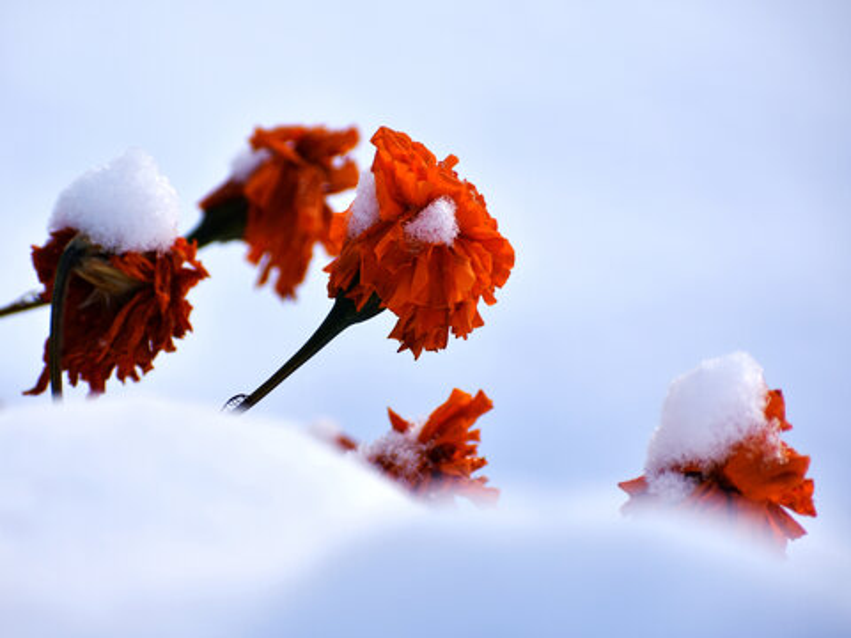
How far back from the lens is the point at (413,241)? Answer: Its depth is about 29.1 cm.
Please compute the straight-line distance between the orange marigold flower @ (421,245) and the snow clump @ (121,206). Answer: It's about 7.7 cm.
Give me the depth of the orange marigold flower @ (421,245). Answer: Estimated at 29.1 cm.
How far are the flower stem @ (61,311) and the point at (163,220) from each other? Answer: Looks like 3.2 cm.
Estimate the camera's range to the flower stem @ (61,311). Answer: About 31.5 cm.
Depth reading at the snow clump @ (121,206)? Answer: I'd estimate 32.8 cm.
